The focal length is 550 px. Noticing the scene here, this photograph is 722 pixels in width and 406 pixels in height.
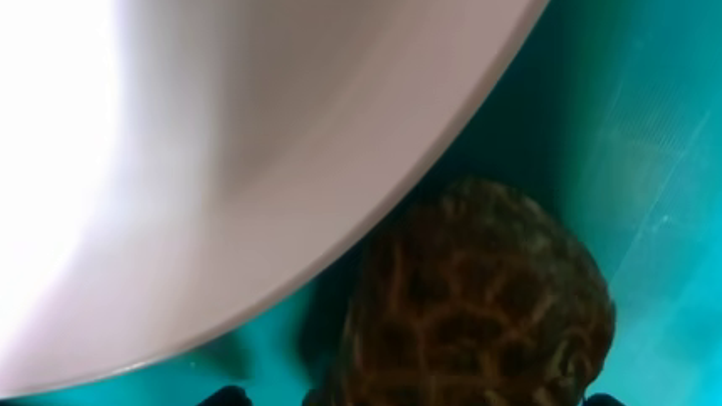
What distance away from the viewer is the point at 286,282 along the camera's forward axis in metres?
0.061

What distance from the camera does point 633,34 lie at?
0.066 meters

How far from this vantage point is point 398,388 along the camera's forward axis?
0.210ft

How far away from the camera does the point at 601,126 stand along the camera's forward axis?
7.2 centimetres

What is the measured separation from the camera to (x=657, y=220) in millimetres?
78

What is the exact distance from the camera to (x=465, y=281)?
0.199ft

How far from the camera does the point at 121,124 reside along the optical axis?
75 millimetres

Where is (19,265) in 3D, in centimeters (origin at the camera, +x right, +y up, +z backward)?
(-4.6, -0.9, -7.9)

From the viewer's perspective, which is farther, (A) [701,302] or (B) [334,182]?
(A) [701,302]

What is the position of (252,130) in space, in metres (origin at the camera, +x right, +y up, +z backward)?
(-0.013, 0.009, -0.071)

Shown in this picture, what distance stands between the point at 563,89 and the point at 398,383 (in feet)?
0.142

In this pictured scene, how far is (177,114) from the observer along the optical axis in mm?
73

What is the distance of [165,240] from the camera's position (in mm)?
74

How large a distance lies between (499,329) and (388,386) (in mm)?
15

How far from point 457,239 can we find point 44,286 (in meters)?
0.056

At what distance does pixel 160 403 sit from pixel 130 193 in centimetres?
5.2

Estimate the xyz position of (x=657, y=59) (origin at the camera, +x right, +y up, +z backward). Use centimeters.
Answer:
(3.8, 1.8, -6.7)

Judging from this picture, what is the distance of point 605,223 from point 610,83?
0.022 metres

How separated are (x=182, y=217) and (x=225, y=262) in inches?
0.42
